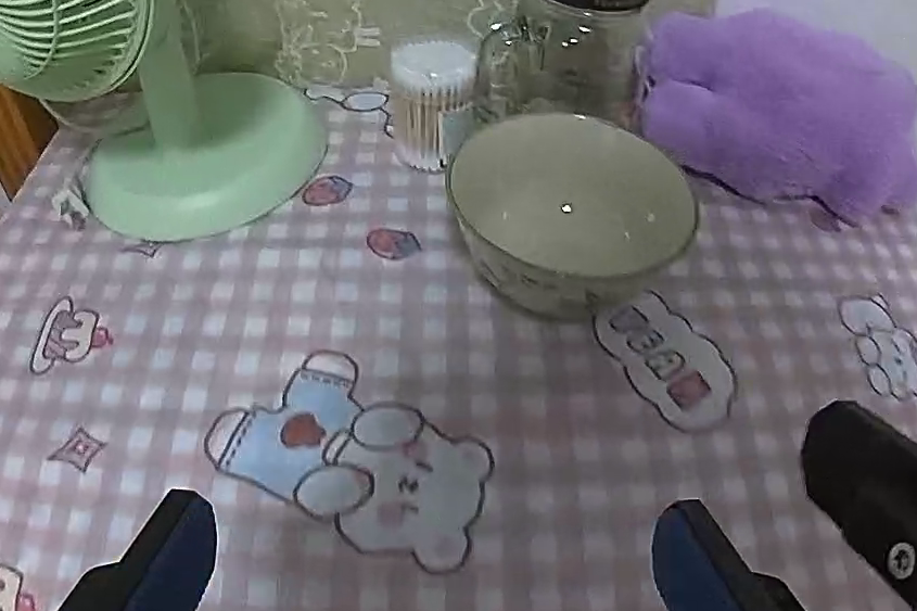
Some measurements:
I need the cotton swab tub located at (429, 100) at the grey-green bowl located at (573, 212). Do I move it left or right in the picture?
right
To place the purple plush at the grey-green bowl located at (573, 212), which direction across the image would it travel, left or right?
left
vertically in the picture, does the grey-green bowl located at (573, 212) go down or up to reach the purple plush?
up
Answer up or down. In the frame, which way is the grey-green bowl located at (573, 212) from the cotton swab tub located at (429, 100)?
down
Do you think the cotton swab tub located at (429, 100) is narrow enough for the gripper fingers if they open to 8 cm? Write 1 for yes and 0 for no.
1
